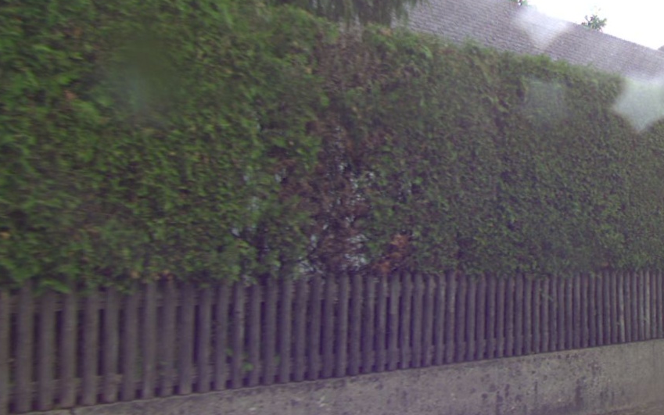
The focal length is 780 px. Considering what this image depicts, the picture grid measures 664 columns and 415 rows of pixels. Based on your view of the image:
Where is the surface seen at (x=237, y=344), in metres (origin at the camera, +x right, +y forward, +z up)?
(-0.48, 4.24, -0.70)

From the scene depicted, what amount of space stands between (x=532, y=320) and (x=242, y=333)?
2258mm

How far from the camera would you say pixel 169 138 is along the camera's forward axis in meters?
3.98

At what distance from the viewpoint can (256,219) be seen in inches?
166

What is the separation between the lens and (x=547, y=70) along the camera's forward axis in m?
5.52

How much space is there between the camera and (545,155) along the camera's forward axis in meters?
5.36

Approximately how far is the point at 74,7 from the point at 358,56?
1526 millimetres

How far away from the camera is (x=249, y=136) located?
13.7 feet

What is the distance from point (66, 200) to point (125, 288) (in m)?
0.48

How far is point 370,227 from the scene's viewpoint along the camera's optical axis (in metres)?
4.59

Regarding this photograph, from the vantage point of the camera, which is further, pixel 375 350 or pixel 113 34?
pixel 375 350

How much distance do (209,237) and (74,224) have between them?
60 centimetres

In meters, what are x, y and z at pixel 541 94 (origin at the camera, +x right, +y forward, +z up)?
(1.49, 5.42, 0.78)

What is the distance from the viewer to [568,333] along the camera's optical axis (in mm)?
5525

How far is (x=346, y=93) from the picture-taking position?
4.53 m

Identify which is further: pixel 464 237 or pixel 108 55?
pixel 464 237

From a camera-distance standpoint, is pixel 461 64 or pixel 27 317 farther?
pixel 461 64

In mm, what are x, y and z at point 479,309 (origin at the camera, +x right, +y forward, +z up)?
(989, 5103, -661)

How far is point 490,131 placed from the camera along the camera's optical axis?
513 centimetres

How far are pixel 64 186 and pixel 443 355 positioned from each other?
2550 mm

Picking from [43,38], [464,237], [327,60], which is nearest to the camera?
[43,38]

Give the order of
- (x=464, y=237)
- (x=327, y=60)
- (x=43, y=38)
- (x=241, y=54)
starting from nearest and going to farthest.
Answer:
(x=43, y=38), (x=241, y=54), (x=327, y=60), (x=464, y=237)

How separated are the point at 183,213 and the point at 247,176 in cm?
39
